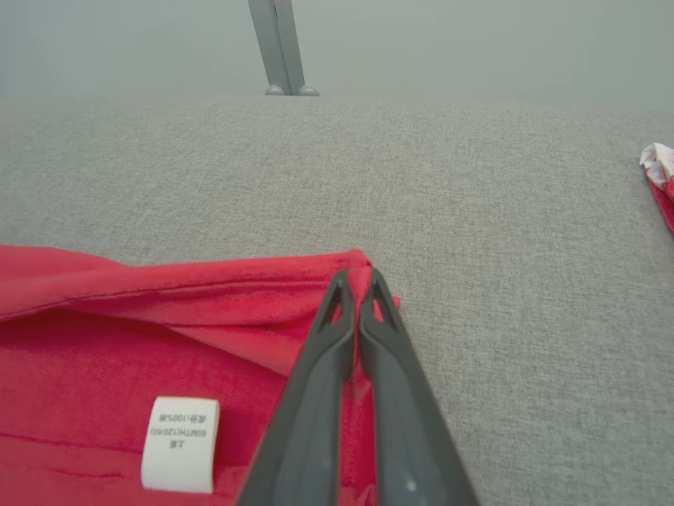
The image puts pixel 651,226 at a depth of 190 millimetres.
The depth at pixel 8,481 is 131 millimetres.
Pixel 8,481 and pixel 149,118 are 297 millimetres apart.
